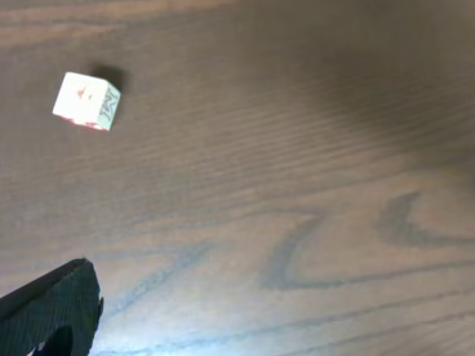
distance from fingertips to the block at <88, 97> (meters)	0.24
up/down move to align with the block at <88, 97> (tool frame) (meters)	down by 0.02
